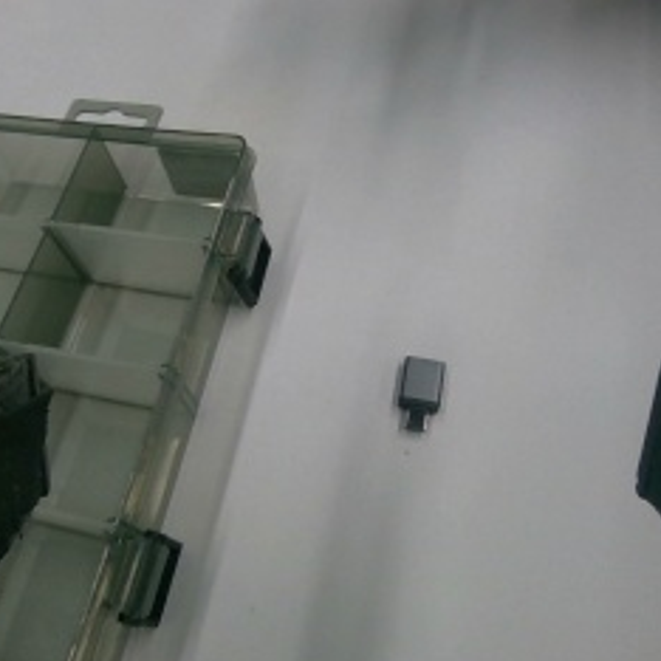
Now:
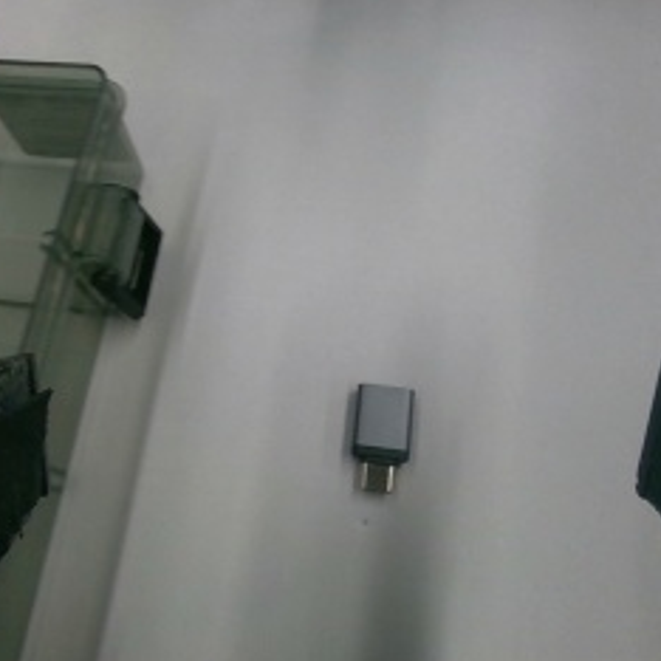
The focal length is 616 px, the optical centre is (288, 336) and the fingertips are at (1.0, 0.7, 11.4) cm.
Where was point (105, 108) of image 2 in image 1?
[244, 164]
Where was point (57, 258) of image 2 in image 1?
[213, 256]
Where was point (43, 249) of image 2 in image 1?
[205, 250]
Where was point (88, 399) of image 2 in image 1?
[213, 362]
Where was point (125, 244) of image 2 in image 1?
[251, 253]
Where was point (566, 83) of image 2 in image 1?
[568, 153]
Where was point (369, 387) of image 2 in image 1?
[414, 359]
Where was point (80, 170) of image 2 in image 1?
[228, 202]
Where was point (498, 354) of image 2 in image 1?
[509, 342]
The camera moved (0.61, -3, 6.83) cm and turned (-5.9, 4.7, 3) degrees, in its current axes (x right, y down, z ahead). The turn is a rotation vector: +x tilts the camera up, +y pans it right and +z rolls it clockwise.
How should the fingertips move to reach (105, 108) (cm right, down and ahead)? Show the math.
Same point in image 1: (244, 164)
Lens distortion: small
Corrected for the turn = (244, 164) rotated by (5.9, -4.7, -3) degrees = (179, 95)
Shift in x = 179 - 105 = 74 px
Pixels from centre = 179 - 288 = -109 px
Depth = (focal length · move right - pixels from centre · move ahead) / shift = (616 · 0.61 - (-109) · 6.83) / 74 = (375.76 - (-744.47)) / 74 = 1120.23 / 74 = 15.1 cm
Right of the camera = (x - centre x) · depth / focal length = (105 - 288) · 15.1 / 616 = -4.5 cm
Down from the camera = (y - centre y) · depth / focal length = (108 - 336) · 15.1 / 616 = -5.6 cm
From the fingertips = (right, down, depth) - fingertips = (-4.5, -5.6, 15.1) - (1.0, 0.7, 11.4) = (-5.5, -6.3, 3.7) cm
If I closed now, would that point be between the fingertips? no
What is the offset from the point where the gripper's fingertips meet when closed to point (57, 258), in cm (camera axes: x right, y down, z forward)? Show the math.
Same point in image 1: (213, 256)
Lens distortion: small
Corrected for the turn = (213, 256) rotated by (5.9, -4.7, -3) degrees = (153, 194)
Shift in x = 153 - 57 = 96 px
Pixels from centre = 153 - 288 = -135 px
Depth = (focal length · move right - pixels from centre · move ahead) / shift = (616 · 0.61 - (-135) · 6.83) / 96 = (375.76 - (-922.05)) / 96 = 1297.81 / 96 = 13.5 cm
Right of the camera = (x - centre x) · depth / focal length = (57 - 288) · 13.5 / 616 = -5.1 cm
Down from the camera = (y - centre y) · depth / focal length = (258 - 336) · 13.5 / 616 = -1.7 cm
From the fingertips = (right, down, depth) - fingertips = (-5.1, -1.7, 13.5) - (1.0, 0.7, 11.4) = (-6.1, -2.4, 2.1) cm
If I closed now, would that point be between the fingertips? no
